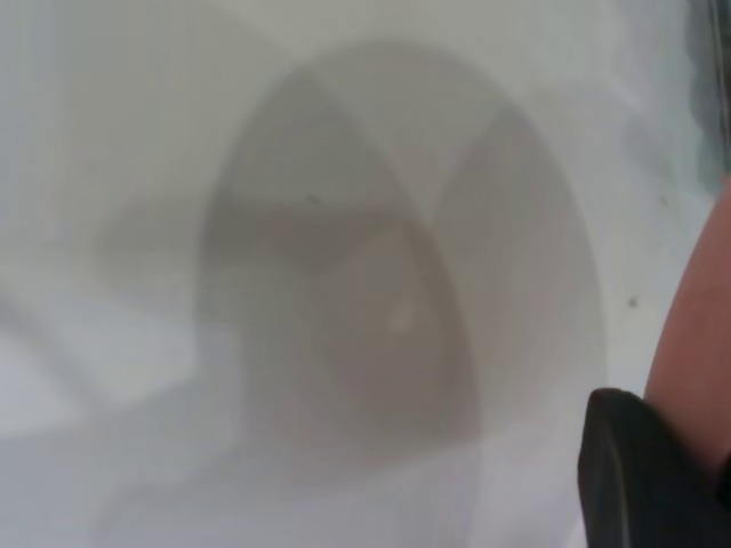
Comparing the surface at (478, 101) and the surface at (587, 220), the more distant object is the surface at (587, 220).
The surface at (78, 356) appears at a camera distance of 0.150 meters.
Looking at the surface at (78, 490) and the surface at (225, 327), the camera sits closer to the surface at (78, 490).
The surface at (32, 277) has a depth from the camera of 0.144 meters.
In this image, the depth of the surface at (391, 499) is roughly 0.216 meters.
The surface at (225, 327) and the surface at (78, 490) sit about 0.049 meters from each other.
The distance from the surface at (32, 277) to the surface at (587, 220) is 0.232 meters.
